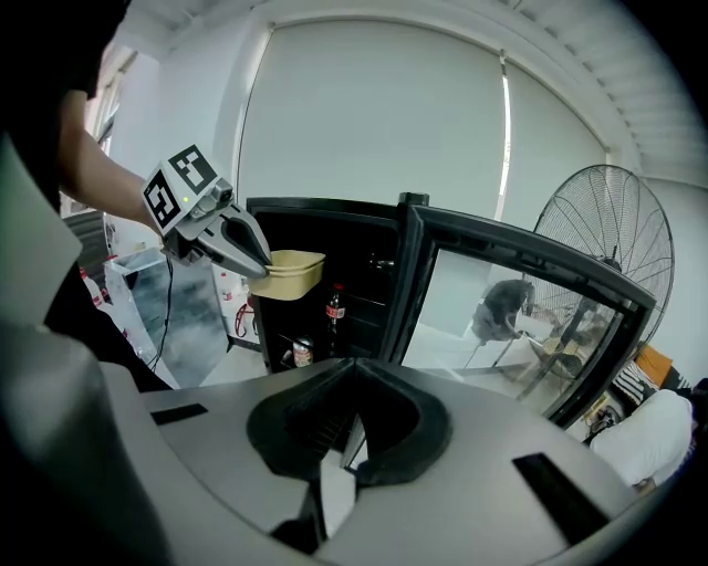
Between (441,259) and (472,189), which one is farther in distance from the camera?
(472,189)

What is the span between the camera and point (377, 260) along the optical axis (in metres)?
0.324

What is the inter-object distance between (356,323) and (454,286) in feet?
1.535

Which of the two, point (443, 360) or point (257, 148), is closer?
point (443, 360)

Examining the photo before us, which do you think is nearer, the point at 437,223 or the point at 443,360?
the point at 437,223

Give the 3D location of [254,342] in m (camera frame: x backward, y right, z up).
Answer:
(-1.059, -0.726, -0.459)

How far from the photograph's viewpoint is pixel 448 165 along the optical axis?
0.839 meters

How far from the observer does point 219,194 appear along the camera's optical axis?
158mm

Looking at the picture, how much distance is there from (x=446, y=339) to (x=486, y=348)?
0.207ft

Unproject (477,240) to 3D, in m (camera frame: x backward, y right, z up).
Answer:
(-0.145, 0.124, 0.039)

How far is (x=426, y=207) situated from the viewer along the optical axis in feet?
0.518

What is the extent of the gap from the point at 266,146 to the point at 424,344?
1333 mm

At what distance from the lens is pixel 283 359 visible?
54.8 cm

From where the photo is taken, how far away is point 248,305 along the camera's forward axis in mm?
1018

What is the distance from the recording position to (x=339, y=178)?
916 millimetres

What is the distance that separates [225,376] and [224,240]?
121.5cm

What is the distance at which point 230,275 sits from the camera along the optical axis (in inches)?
40.41

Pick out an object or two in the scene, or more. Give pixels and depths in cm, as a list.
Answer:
- can [300, 354]: 49.0 cm
- bottle [332, 307]: 49.1 cm
